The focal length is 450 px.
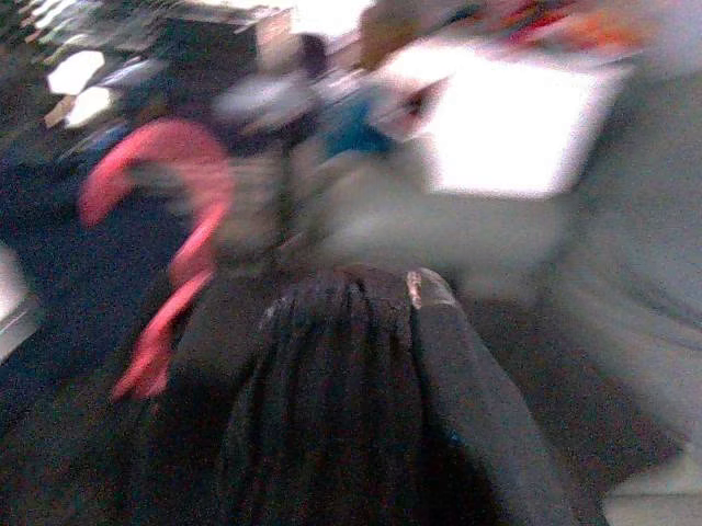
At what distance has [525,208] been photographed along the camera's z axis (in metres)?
0.914

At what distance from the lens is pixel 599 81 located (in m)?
0.844

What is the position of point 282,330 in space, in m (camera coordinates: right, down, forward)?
(-0.011, 0.012, 0.072)

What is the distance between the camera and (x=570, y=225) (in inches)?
35.59

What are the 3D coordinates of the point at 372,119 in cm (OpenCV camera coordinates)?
(5.0, -31.5, 101.8)

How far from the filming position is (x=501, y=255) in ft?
2.866

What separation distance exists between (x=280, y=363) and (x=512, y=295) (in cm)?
86.6

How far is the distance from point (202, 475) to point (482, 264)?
85.8cm

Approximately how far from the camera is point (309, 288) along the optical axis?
8.0 centimetres

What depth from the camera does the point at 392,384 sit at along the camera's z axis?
66 mm

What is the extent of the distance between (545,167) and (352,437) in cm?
94.9

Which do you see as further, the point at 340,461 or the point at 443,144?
the point at 443,144

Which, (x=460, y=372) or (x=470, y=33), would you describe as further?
(x=470, y=33)

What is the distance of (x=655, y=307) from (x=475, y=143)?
41.6cm

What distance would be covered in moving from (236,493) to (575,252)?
35.54 inches

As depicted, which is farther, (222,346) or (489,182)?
(489,182)

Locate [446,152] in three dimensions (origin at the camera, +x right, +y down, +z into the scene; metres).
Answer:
(0.186, -0.201, 0.858)

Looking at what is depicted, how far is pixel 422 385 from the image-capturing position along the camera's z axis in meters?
0.067

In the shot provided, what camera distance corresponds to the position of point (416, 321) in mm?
73

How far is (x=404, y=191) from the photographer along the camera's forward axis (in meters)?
0.918
